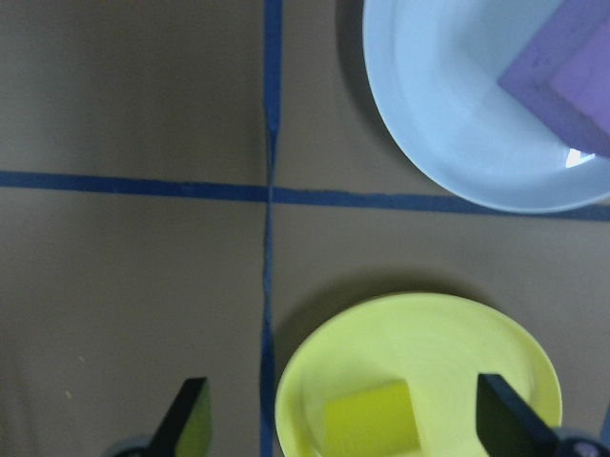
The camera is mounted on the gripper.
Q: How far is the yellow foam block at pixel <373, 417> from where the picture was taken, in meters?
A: Looks like 0.288 m.
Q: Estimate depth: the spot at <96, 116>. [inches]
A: Roughly 10.6 in.
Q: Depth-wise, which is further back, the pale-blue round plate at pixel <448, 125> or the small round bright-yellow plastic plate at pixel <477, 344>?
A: The small round bright-yellow plastic plate is deeper.
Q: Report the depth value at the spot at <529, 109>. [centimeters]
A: It's roughly 23.8 cm from the lens.
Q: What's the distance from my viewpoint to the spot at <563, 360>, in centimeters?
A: The depth is 29.4 cm.
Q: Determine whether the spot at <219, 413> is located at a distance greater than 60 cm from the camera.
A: No
